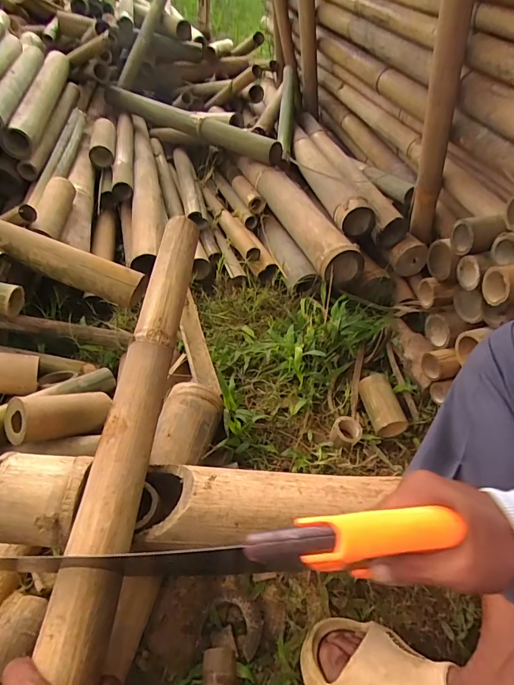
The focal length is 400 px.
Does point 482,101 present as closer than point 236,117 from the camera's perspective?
Yes

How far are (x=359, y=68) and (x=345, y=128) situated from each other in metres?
0.218

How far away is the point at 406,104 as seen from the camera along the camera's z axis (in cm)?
96.9

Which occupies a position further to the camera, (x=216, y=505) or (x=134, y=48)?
(x=134, y=48)

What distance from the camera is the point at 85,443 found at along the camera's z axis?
53.5 centimetres

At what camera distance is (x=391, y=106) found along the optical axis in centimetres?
100.4

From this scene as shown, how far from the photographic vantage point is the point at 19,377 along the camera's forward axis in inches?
23.25

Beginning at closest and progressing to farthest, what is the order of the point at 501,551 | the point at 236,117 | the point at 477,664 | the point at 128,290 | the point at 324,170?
the point at 501,551, the point at 477,664, the point at 128,290, the point at 324,170, the point at 236,117

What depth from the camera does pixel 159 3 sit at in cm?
171.6

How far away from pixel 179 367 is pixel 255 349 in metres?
0.154

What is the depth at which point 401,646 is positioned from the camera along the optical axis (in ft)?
1.393

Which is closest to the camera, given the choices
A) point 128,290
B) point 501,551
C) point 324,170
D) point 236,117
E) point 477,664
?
point 501,551

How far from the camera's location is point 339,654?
0.421 metres

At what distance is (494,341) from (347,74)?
1.159 m

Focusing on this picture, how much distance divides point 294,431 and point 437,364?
26.9 cm

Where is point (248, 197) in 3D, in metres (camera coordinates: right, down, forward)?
(-0.022, -0.386, 1.069)

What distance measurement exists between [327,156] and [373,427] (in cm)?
84.0

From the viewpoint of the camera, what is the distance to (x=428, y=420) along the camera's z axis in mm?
693

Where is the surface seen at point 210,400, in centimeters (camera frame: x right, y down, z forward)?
(-7.2, 9.0, 61.9)

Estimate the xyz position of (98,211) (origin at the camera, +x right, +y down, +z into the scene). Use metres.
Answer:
(-0.408, -0.336, 1.026)

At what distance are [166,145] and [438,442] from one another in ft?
4.737

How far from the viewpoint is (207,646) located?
43.9 centimetres

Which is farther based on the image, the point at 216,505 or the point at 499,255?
the point at 499,255
